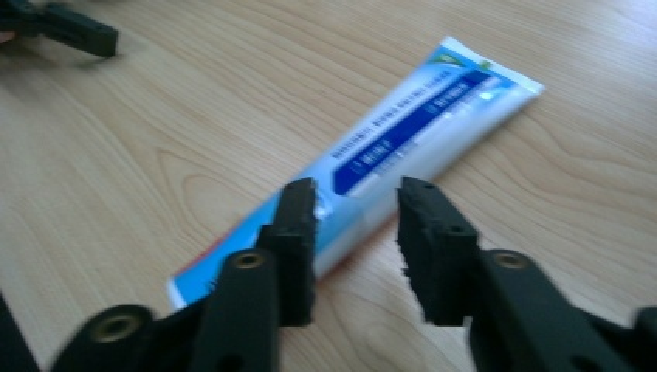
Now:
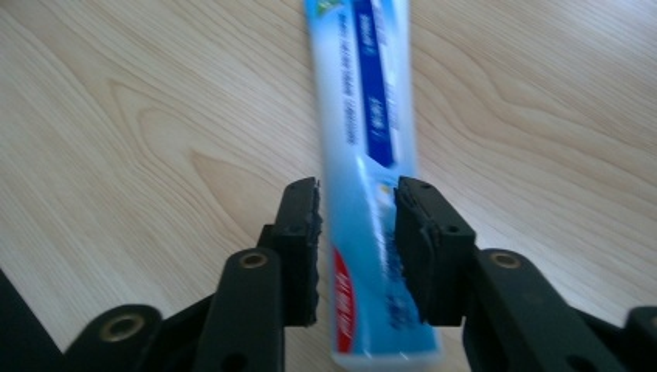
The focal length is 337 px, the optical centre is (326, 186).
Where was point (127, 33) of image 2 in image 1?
[176, 105]
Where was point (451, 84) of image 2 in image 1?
[507, 140]
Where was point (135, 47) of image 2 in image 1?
[182, 117]
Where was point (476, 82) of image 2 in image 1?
[534, 137]
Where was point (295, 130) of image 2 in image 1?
hidden
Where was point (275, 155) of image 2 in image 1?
hidden
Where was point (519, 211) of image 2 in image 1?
[613, 276]
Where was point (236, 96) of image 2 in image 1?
[282, 160]
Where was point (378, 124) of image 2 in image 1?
moved
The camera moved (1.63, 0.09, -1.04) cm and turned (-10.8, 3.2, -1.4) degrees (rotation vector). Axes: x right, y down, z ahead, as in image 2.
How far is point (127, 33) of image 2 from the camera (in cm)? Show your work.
In image 1: (176, 105)
Lens distortion: small
Corrected for the turn = (176, 105) rotated by (10.8, -3.2, 1.4) degrees = (144, 26)
Parallax in x = 144 − 127 = 17 px
Pixels from centre = 144 − 326 = -182 px
Depth = (focal length × move right − pixels from centre × move ahead) / parallax = (337 × 1.63 − (-182) × (-1.04)) / 17 = (549.31 − 189.28) / 17 = 360.03 / 17 = 21.2 cm
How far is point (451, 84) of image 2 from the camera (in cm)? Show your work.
In image 1: (507, 140)
Lens distortion: small
Corrected for the turn = (507, 140) rotated by (10.8, -3.2, 1.4) degrees = (492, 79)
Parallax in x = 492 − 451 = 41 px
Pixels from centre = 492 − 326 = 166 px
Depth = (focal length × move right − pixels from centre × move ahead) / parallax = (337 × 1.63 − 166 × (-1.04)) / 41 = (549.31 − (-172.64)) / 41 = 721.95 / 41 = 17.6 cm
